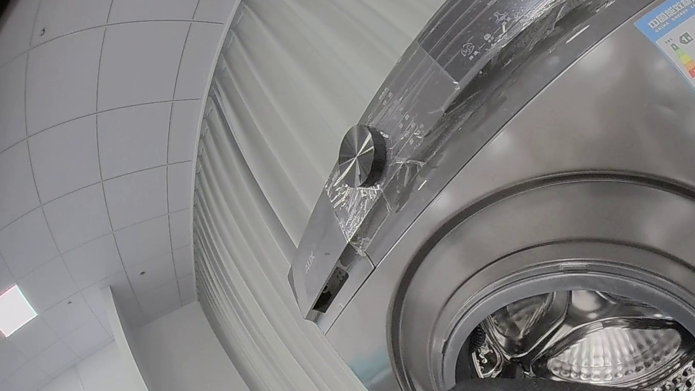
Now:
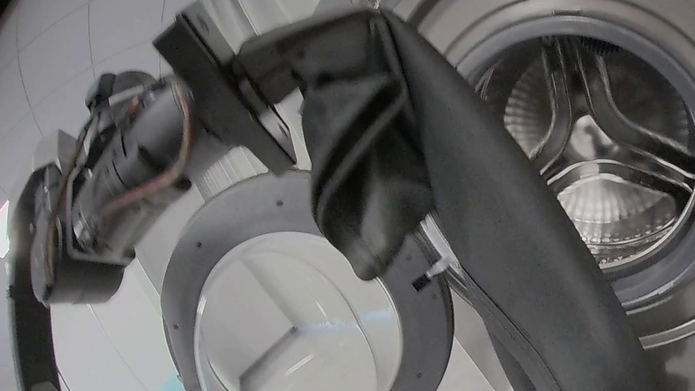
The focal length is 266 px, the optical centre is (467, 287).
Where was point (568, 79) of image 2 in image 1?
hidden
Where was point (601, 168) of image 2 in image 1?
[604, 324]
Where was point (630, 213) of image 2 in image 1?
[639, 355]
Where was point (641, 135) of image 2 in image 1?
hidden
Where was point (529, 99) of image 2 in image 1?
hidden
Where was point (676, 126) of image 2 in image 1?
hidden
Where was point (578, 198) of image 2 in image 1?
[585, 349]
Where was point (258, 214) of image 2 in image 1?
out of view
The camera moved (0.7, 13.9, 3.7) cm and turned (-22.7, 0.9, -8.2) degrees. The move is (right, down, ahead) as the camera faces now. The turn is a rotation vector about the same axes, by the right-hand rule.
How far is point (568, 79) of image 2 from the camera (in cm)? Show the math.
Same point in image 1: hidden, so can't triangulate
Estimated depth ≈ 37.6 cm
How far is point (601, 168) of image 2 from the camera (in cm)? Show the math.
Same point in image 1: (604, 324)
Lens distortion: too large to triangulate
Estimated depth ≈ 45.2 cm
